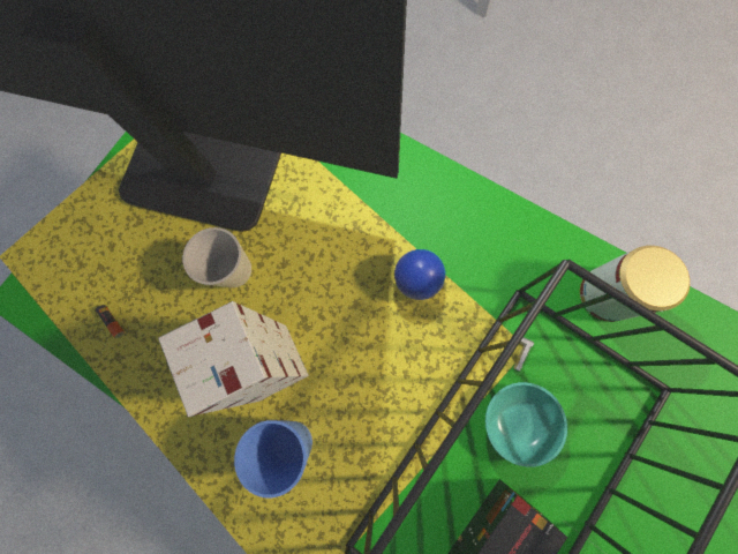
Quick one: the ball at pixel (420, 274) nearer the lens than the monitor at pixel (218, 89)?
No
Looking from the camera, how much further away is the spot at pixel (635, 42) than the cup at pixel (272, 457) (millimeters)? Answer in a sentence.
The spot at pixel (635, 42) is 1101 mm farther back.
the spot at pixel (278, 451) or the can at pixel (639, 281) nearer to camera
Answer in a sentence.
The can at pixel (639, 281) is nearer.
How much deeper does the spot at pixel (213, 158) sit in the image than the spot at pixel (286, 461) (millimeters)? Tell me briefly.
Estimated 94 mm.
